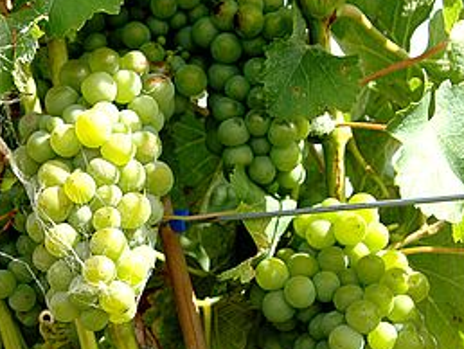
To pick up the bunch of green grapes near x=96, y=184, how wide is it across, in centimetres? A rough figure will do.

6cm.

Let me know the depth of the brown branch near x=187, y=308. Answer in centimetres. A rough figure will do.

96cm.

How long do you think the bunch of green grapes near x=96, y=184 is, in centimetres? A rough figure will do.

13cm.

